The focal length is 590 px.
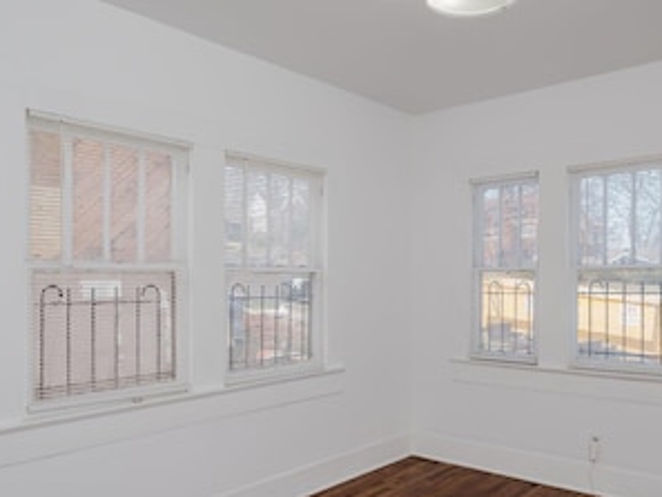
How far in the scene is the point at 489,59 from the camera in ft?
12.3

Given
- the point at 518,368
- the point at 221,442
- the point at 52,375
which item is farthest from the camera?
the point at 518,368

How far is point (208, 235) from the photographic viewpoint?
3.59m

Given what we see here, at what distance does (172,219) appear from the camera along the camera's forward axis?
350cm

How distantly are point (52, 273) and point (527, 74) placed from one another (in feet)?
10.4

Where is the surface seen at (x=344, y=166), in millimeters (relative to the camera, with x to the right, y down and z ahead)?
(129, -598, 4458)

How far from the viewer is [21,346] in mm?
2864

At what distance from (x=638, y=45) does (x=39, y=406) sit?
3.82m

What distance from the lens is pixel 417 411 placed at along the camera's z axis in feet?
16.0

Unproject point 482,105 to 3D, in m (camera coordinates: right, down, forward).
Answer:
(1.22, -1.11, 4.64)

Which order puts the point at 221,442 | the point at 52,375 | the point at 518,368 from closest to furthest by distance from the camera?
the point at 52,375, the point at 221,442, the point at 518,368

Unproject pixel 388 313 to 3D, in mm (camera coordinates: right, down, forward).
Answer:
(500, 542, 4770)

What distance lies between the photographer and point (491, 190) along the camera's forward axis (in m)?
4.66

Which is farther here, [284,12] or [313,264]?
[313,264]

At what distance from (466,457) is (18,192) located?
3.51 meters

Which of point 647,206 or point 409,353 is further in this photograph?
point 409,353

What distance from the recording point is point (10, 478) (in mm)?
2762

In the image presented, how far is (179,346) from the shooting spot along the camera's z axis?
3.46 metres

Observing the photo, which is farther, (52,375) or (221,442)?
(221,442)

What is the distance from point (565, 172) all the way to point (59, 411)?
3.47 metres

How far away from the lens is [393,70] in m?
4.04

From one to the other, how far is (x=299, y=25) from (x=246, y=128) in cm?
73

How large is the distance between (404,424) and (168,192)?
2.71 metres
